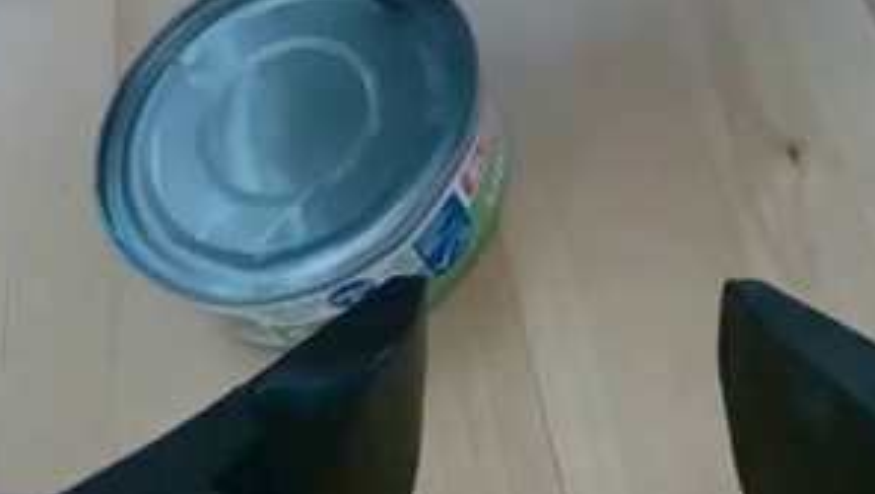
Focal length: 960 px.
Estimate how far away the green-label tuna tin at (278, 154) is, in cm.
18.9
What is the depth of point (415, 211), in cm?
17.5
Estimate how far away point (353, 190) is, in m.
0.179
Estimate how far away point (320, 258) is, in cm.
17.3
